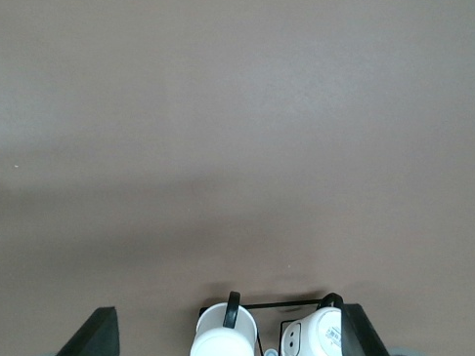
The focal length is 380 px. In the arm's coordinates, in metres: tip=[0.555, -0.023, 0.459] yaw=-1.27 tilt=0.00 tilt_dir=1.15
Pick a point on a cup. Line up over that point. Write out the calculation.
Cup: pixel (224, 345)
Going straight down, the gripper lands at: (247, 179)
Gap right in the picture: about -0.031 m
Gap up in the picture: about -0.205 m
Picture right, in the arm's axes = (cos(yaw), sin(yaw)) = (cos(-1.27), sin(-1.27)) = (0.296, -0.955)
Picture up, in the arm's axes = (-sin(yaw), cos(yaw)) = (0.955, 0.296)
Move = gap right * picture right + gap up * picture up = -0.031 * (0.296, -0.955) + (-0.205) * (0.955, 0.296) = (-0.205, -0.031) m
Goal = tip + move = (0.555, -0.023) + (-0.205, -0.031) = (0.350, -0.054) m
Length of the move = sqrt((-0.205)^2 + (-0.031)^2) = 0.207 m
Lined up before moving (within 0.02 m)? 0.207 >= 0.02, so no
